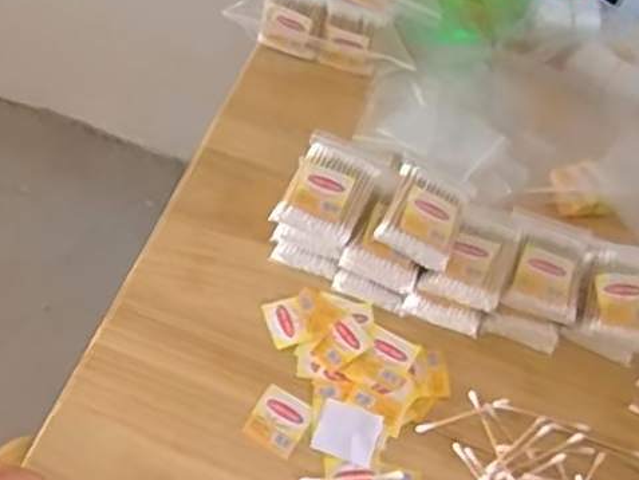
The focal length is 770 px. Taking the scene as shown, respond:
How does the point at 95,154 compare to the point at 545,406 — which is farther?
the point at 95,154

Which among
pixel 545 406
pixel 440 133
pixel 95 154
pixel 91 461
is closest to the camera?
pixel 91 461

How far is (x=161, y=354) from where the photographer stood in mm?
570

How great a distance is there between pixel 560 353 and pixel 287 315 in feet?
0.728

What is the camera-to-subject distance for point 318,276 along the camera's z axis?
614mm

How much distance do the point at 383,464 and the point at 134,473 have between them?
172mm

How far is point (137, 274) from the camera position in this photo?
602 mm

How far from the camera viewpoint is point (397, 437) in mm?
559

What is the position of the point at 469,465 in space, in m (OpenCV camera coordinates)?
(0.105, 0.158, 0.547)

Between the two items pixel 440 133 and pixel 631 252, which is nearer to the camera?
pixel 631 252

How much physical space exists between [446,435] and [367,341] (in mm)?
89

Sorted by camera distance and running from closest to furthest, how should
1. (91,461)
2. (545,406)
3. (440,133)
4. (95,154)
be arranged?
(91,461) < (545,406) < (440,133) < (95,154)

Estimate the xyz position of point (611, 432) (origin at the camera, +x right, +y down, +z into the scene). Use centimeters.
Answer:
(21.4, 14.1, 57.6)

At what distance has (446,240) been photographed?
1.904 feet

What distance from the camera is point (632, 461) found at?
564mm

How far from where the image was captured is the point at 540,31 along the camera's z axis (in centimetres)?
76.7

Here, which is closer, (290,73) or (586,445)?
(586,445)

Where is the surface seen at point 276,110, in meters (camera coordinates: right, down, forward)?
(-0.039, -0.119, 0.710)

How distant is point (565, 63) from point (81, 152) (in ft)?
2.644

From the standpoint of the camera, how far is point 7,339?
109.3cm

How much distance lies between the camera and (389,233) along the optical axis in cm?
57.2

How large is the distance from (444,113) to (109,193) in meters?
0.663

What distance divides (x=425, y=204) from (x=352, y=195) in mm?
56
